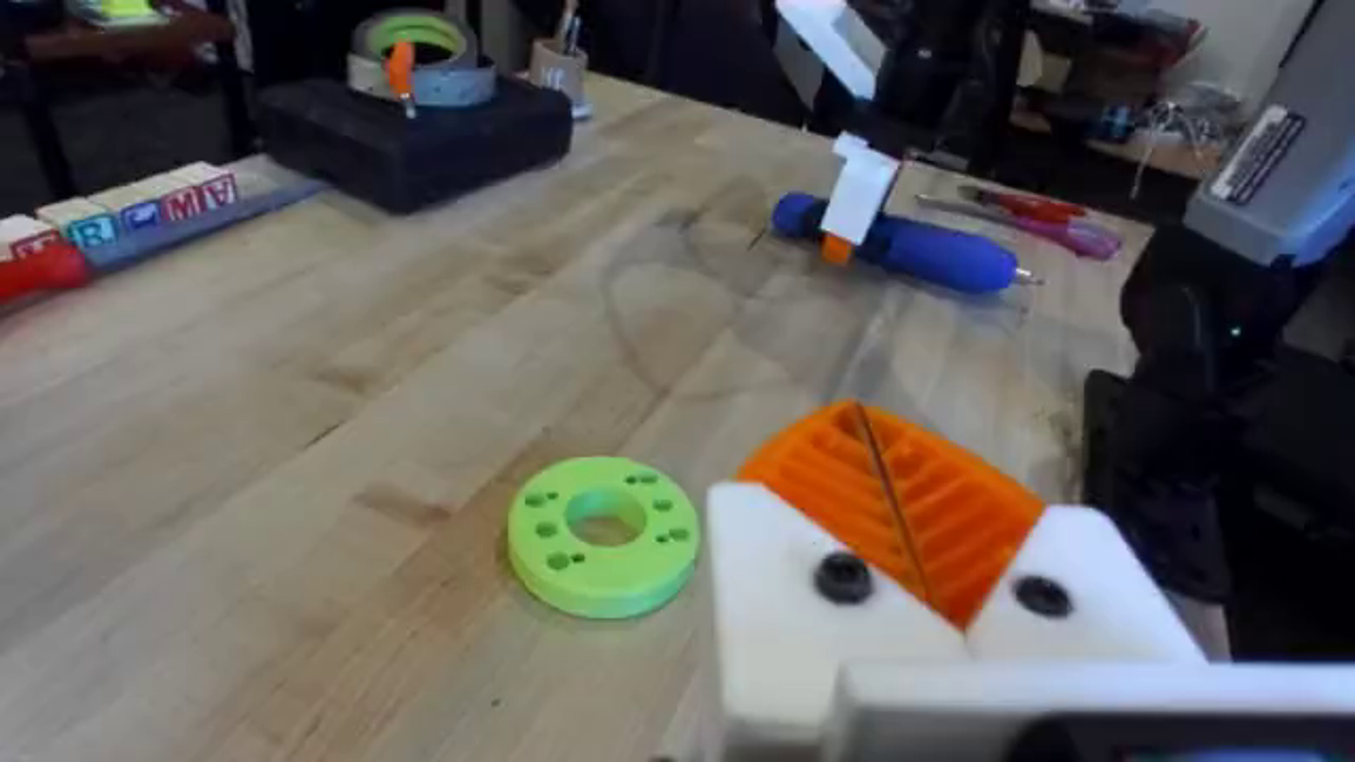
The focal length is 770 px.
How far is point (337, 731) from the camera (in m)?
0.281
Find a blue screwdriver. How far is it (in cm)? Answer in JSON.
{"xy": [947, 257], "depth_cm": 62.8}
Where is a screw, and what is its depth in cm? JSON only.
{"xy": [843, 574], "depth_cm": 11.3}
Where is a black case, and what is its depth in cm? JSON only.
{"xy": [403, 161], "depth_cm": 59.0}
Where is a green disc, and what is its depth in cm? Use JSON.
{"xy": [604, 530], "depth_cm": 37.4}
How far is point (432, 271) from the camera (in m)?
0.554
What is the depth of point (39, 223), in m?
0.484
